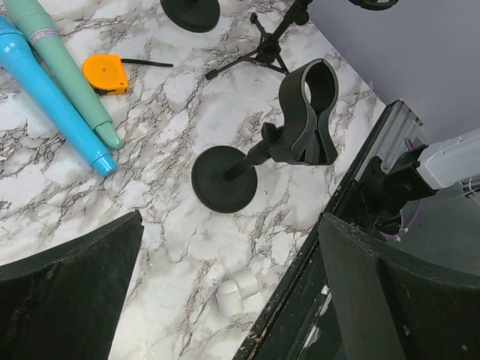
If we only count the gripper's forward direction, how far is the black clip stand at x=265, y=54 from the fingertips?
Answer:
42.2 cm
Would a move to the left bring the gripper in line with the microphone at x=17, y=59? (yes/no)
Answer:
yes
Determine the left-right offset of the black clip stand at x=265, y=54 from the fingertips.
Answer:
right 4.9 cm
